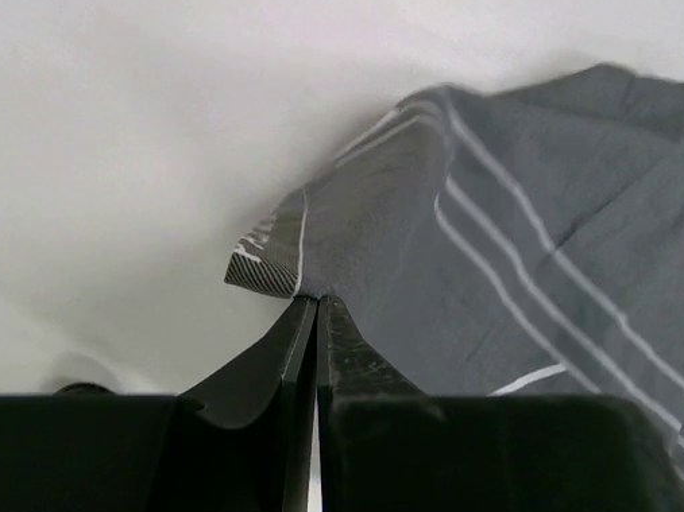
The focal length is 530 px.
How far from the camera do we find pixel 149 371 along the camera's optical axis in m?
0.315

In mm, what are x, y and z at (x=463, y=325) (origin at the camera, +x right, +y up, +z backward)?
(73, -42, -320)

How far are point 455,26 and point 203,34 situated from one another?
0.620 feet

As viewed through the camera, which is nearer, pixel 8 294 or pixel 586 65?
pixel 8 294

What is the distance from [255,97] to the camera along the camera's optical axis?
0.345m

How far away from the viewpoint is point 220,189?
1.097 feet

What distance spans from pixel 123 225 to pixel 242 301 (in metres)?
0.085

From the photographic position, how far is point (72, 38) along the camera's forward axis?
311mm

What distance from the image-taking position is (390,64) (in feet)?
1.241

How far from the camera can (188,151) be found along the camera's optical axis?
0.330m

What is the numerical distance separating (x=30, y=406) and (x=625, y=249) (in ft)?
1.302

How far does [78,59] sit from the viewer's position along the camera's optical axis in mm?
312

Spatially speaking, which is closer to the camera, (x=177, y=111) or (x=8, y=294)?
(x=8, y=294)

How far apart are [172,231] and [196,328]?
0.202 feet

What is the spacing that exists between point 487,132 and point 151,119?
0.678ft

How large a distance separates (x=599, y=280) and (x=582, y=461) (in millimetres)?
363

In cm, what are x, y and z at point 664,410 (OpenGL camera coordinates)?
(23.4, -11.2, -38.3)

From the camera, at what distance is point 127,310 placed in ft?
1.026

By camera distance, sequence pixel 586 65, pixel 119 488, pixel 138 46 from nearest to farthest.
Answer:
pixel 119 488 → pixel 138 46 → pixel 586 65

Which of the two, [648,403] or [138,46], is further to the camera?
[648,403]

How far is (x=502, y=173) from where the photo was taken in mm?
322

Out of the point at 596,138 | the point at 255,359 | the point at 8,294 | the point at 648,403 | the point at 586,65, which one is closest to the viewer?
the point at 255,359

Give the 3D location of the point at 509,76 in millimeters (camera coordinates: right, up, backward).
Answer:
(131, 141, -411)
